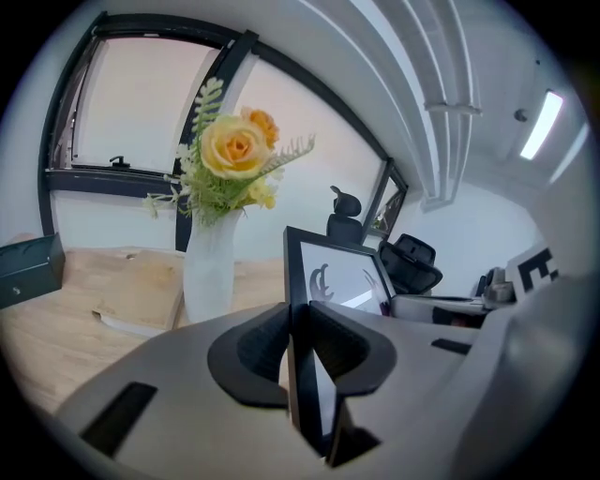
Input: For the log: distance between the spot at <231, 144> and the spot at <289, 215>, in millimeters? A rough figure will do. Reply in plain English.
Output: Somewhere around 898 mm.
Input: What is the depth value of the spot at <322, 220>, in millimeters? A rough figure will do. Reply in plain English.
Output: 1168 mm or so.
Input: Work out how far the spot at <231, 144> is from the camera's viewpoint. I need it in millimeters. A rough figure will do. Reply in plain English.
Output: It's roughly 73 mm from the lens.
Input: So how far is the spot at <322, 220> from the spot at <321, 215>, in millimeters? A rough figure will do. Reply in plain English.
Output: Somewhere around 54 mm.
Input: Where along the depth axis is the spot at <289, 215>, counting from the camera, in millimeters? A rough figure will do. Reply in plain English.
Output: The camera is 967 mm from the spot at <289, 215>.
Input: Distance of the spot at <350, 236> from the lens, in millimeters? A rough figure will do. Reply in plain English.
Output: Roughly 855 mm.
